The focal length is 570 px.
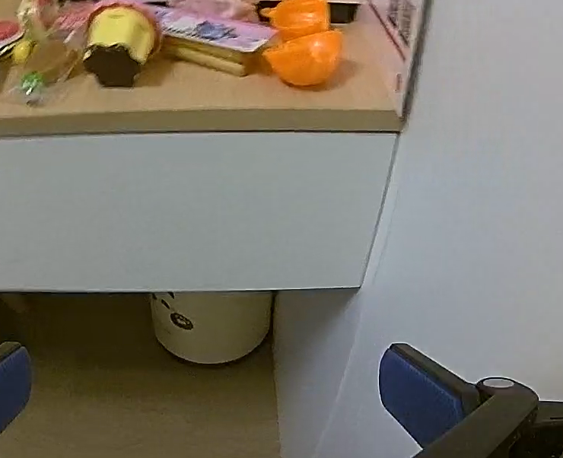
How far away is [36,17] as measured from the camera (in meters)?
0.367

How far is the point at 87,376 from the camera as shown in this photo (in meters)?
1.103

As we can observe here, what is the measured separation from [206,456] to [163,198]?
78.1 centimetres

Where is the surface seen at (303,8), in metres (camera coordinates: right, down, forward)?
(0.019, -0.165, 0.404)

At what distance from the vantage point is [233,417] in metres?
1.081

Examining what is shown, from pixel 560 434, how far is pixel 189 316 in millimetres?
940

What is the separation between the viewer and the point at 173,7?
402mm

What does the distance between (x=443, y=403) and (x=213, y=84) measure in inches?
11.80

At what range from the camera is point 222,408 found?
1.090 m

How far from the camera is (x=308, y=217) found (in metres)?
0.420

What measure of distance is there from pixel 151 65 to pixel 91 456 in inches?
34.28

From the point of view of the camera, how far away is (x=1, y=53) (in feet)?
1.190

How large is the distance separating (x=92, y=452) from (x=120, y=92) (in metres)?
0.869

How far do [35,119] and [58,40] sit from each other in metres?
0.069

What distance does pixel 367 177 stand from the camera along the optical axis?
1.303 feet

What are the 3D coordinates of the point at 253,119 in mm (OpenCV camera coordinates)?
(-17, -69, 354)

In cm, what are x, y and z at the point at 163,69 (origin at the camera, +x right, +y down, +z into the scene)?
(-7.9, -10.9, 37.1)

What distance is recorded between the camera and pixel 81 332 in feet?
3.854
